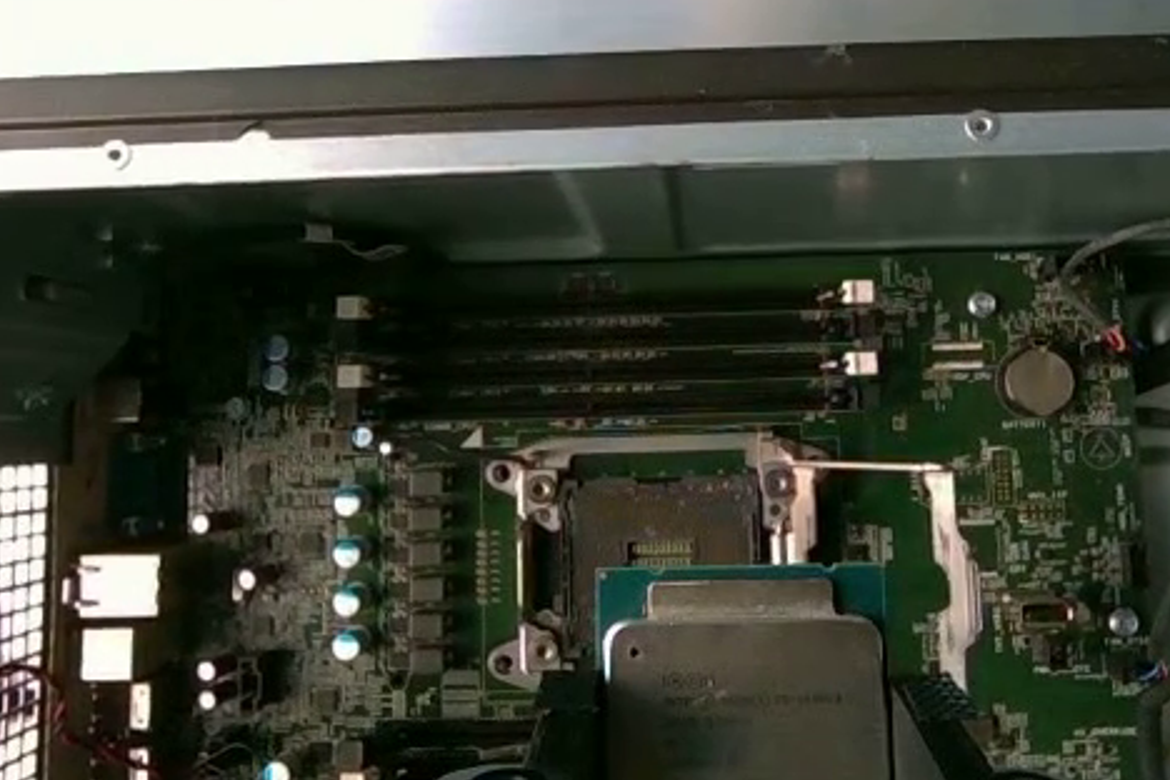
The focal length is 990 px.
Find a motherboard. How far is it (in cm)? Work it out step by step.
Position in the image: (448, 443)
Edges: (216, 550), (1138, 532)
Apparent span = sqrt((1138 - 216)^2 + (550 - 532)^2) = 922 px
True span ≈ 27.6 cm
Distance = focal length * true span / apparent span = 990 * 27.6 / 922 = 29.6 cm
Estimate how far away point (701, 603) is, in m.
0.147
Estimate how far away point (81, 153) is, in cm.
15.7
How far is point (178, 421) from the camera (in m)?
0.303
